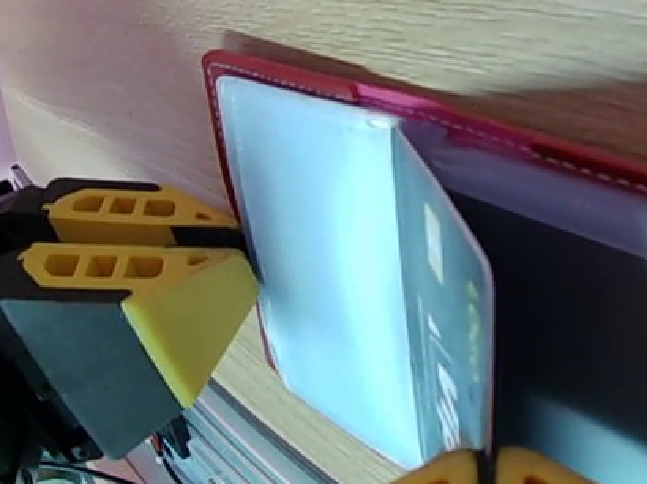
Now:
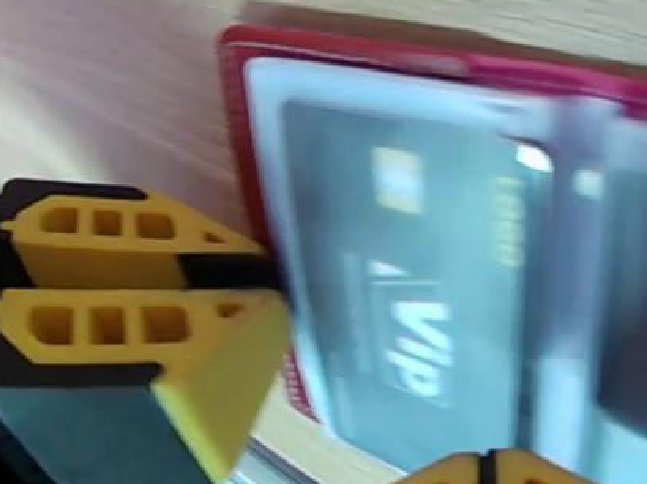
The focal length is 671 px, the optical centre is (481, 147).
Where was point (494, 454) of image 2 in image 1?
on the gripper
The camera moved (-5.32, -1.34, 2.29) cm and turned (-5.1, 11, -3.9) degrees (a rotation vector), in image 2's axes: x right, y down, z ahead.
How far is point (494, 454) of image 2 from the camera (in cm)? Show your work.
Match in image 1: it moves with the camera, so can't triangulate
Depth ~ 8.5 cm
